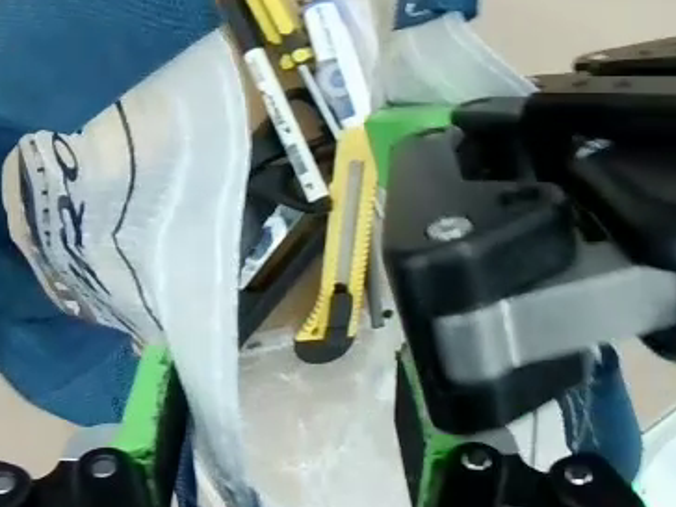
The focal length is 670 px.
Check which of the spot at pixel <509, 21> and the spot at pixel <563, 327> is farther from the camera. The spot at pixel <509, 21>.
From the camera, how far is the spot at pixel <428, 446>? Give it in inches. 4.4in.
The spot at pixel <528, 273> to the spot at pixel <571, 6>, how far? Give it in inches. 15.9in.
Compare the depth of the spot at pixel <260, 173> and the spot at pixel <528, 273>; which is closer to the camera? The spot at pixel <528, 273>.
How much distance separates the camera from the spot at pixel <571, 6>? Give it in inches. 17.0in.
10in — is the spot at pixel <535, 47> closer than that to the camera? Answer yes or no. No.
